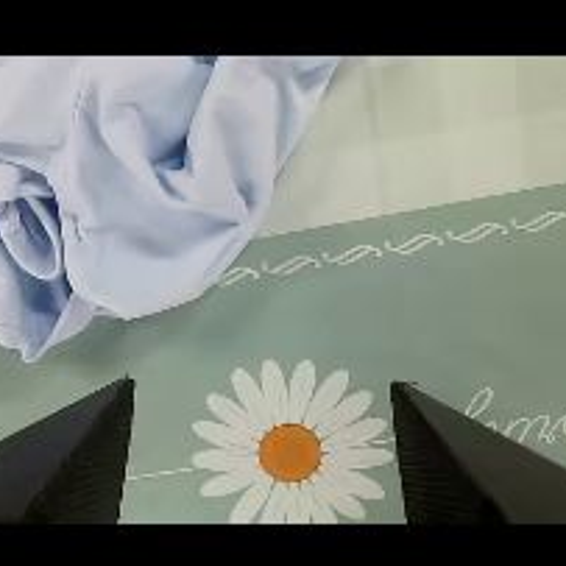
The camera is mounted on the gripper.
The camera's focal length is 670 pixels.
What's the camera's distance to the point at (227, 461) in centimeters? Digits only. 39.9
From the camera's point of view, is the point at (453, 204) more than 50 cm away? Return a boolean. false
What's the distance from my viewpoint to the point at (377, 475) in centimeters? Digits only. 39.9
